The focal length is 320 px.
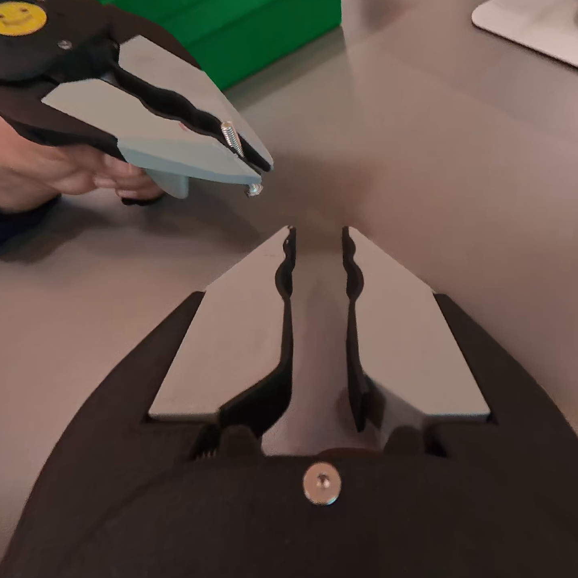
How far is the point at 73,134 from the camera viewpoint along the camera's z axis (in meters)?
0.148

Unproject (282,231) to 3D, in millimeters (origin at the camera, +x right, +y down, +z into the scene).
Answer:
(-2, -23, 125)

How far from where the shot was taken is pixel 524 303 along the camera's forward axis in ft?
0.510

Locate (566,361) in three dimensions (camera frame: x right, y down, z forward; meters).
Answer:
(0.128, 0.033, 0.140)

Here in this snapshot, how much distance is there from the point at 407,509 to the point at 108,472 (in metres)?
0.049

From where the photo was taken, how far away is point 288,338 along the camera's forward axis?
82mm

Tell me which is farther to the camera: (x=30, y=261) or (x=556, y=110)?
(x=30, y=261)

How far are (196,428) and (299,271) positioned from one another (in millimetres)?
144

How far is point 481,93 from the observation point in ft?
0.758

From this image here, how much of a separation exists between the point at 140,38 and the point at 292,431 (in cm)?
21.7

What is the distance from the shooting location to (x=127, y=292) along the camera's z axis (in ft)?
0.767

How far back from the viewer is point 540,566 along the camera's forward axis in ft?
0.138

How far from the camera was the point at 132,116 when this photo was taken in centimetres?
15.2

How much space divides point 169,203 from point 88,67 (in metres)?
0.107

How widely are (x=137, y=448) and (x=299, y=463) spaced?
1.17 inches

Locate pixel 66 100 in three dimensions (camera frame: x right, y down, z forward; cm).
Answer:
(-10.1, -8.8, 15.3)

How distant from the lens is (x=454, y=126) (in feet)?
0.731

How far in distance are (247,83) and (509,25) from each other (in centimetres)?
25.5

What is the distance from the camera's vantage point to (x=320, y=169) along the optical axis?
0.787 ft
